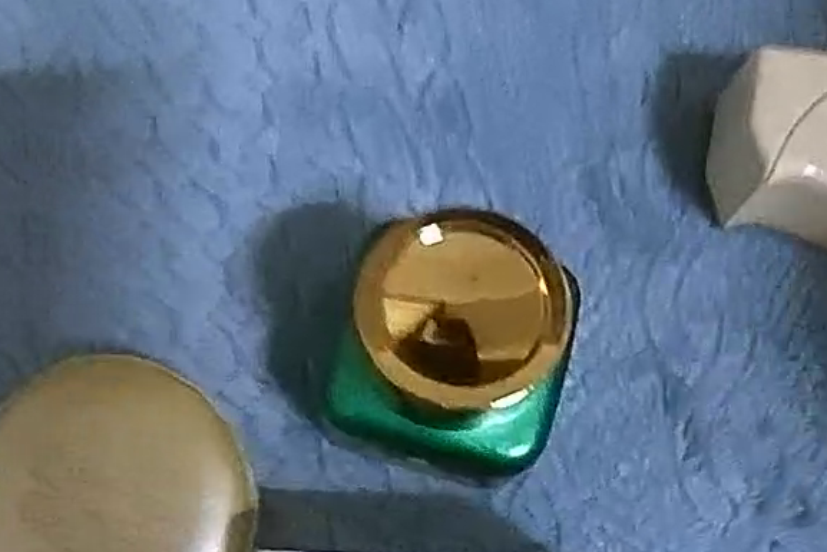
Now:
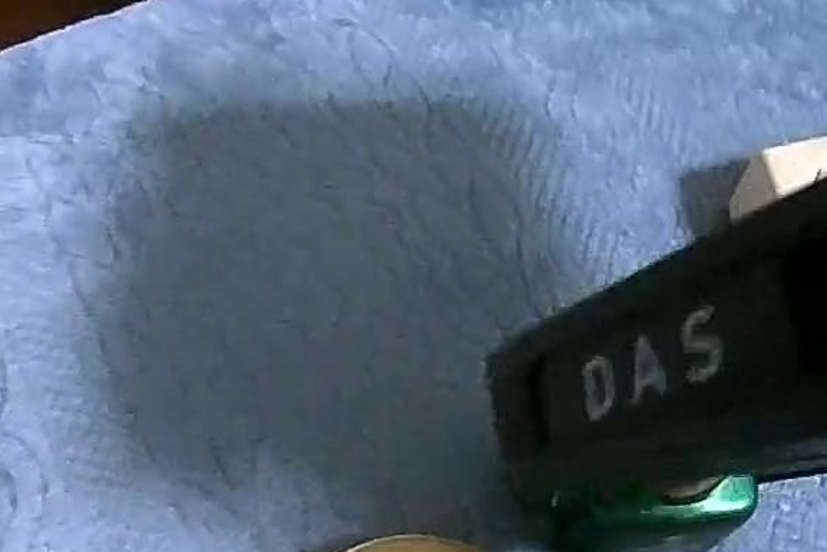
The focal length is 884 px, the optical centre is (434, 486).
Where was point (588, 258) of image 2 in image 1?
[505, 113]
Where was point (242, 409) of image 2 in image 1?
[68, 186]
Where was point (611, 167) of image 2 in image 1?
[588, 19]
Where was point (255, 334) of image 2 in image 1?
[111, 112]
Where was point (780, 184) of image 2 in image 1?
[764, 93]
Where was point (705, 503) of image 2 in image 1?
[461, 432]
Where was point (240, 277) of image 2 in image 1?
[122, 50]
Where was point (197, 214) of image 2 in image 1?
out of view
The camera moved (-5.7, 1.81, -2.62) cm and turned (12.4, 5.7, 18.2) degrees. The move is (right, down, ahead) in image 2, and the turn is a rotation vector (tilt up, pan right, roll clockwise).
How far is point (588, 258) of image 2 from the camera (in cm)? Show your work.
Match in image 1: (505, 113)
Lens distortion: too large to triangulate
Depth by eye ≈ 20.3 cm
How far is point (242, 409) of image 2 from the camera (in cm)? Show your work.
Match in image 1: (68, 186)
Lens distortion: too large to triangulate
Depth by eye ≈ 18.0 cm
